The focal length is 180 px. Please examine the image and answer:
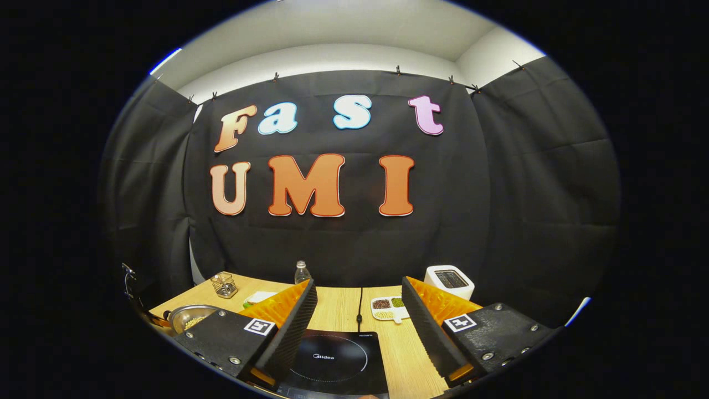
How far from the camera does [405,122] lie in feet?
2.475

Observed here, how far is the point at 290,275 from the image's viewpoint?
2.513ft

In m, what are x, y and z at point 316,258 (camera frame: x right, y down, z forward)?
(-0.181, 0.283, 0.759)

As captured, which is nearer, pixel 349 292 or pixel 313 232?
pixel 349 292

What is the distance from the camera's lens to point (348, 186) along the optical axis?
0.751m

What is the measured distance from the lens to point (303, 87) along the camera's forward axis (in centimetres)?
74.6

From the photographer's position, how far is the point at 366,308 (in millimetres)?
531

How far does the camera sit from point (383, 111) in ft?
2.472

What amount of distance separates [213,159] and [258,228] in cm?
51.8

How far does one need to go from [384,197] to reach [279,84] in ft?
3.097

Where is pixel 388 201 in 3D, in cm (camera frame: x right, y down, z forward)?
(13.8, -1.0, 75.4)

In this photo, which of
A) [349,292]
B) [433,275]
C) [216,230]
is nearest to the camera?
[433,275]

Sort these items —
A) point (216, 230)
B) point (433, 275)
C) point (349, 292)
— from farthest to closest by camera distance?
1. point (216, 230)
2. point (349, 292)
3. point (433, 275)

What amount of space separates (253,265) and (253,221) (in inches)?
10.65

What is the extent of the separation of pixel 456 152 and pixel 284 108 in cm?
91.2

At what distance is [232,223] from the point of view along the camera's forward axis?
2.467 feet

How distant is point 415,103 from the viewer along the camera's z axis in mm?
758

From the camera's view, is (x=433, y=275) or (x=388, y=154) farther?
(x=388, y=154)

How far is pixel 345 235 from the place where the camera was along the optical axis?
757 mm

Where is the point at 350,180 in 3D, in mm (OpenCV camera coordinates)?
(-21, -112, 751)

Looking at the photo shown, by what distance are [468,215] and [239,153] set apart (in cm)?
121.1

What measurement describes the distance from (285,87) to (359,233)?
0.983 metres
